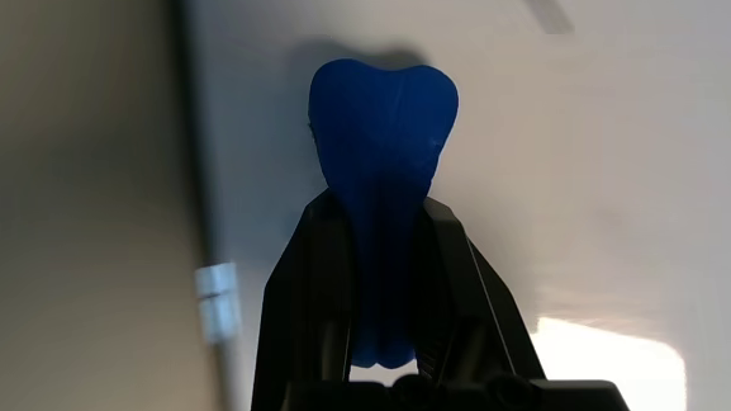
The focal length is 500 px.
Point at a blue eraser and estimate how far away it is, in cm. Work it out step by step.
Pixel: (381, 122)
Edges: (361, 365), (386, 71)
Apparent size = sqrt((386 - 361)^2 + (365 - 71)^2) = 295 px
True size ≈ 7.1 cm
Distance from the camera = focal length * true size / apparent size = 500 * 7.1 / 295 = 12.0 cm
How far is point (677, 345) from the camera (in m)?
0.164
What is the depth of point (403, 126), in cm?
12.1
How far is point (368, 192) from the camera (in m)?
0.121
